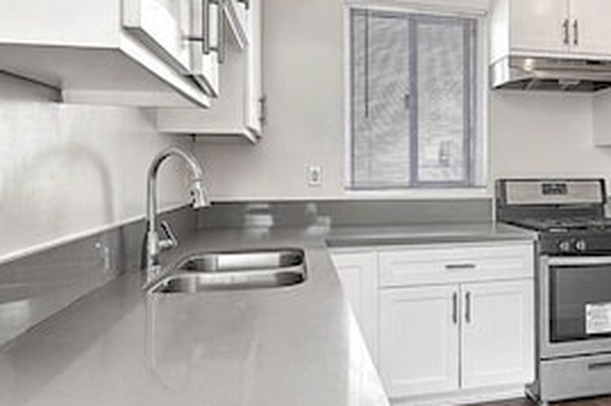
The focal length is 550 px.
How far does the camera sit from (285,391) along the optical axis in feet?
2.74

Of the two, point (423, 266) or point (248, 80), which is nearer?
point (248, 80)

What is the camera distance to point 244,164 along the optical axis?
3174mm

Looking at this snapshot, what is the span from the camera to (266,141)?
319 cm

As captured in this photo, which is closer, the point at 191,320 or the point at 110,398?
the point at 110,398

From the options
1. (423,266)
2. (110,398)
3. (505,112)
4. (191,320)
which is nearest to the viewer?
(110,398)

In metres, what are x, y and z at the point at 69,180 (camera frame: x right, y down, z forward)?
(-0.49, -0.06, 1.42)

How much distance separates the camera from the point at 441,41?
10.6ft

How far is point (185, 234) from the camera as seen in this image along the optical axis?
2748mm

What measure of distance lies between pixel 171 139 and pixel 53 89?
3.95 ft

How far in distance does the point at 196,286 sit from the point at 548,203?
218 cm

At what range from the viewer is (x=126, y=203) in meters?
1.87

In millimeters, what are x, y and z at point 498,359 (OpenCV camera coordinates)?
(975, 779, 2634)

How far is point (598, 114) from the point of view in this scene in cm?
314

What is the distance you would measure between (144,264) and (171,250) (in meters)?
0.27

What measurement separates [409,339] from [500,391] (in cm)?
57

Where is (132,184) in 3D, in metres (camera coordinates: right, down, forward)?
(-0.50, -0.07, 1.93)

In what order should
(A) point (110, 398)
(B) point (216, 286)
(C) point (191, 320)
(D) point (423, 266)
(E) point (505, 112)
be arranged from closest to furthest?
(A) point (110, 398) < (C) point (191, 320) < (B) point (216, 286) < (D) point (423, 266) < (E) point (505, 112)

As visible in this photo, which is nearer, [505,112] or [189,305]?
[189,305]

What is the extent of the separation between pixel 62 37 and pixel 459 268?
2.25 m

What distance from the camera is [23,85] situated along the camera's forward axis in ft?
3.93

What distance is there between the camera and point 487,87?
3.18 metres

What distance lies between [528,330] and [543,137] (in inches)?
49.7
